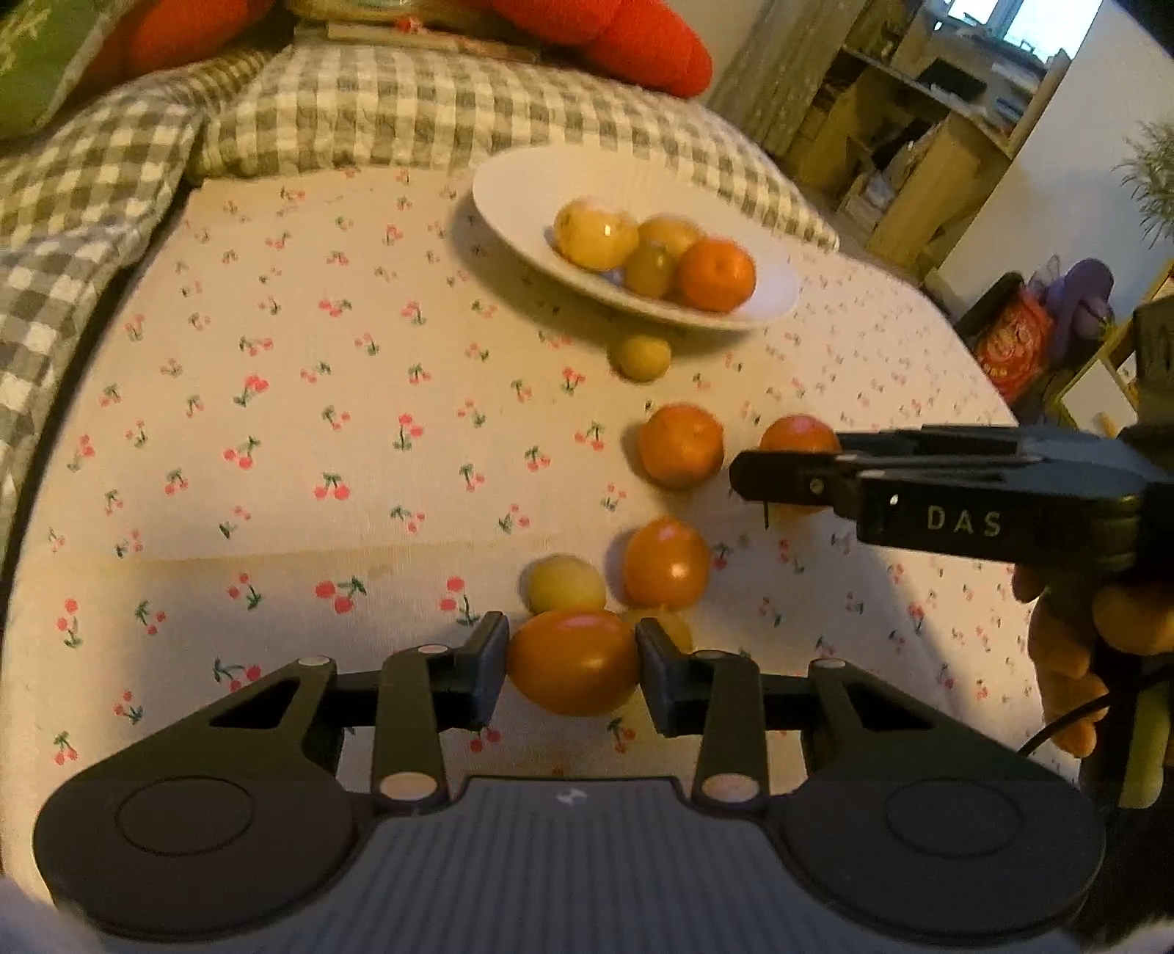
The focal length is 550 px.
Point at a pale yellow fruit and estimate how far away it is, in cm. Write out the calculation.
Pixel: (566, 583)
Edge pixels: (525, 585), (604, 580)
Span in the image = √((604 − 525)² + (585 − 580)²) = 79 px
Physical span ≈ 2.8 cm
Distance = focal length × physical span ÷ span in the image = 550 × 2.8 ÷ 79 = 19.5 cm
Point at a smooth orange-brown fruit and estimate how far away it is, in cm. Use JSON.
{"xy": [571, 656], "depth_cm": 13.5}
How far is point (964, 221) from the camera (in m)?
1.527
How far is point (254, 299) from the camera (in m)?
0.237
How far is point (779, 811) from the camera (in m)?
0.055
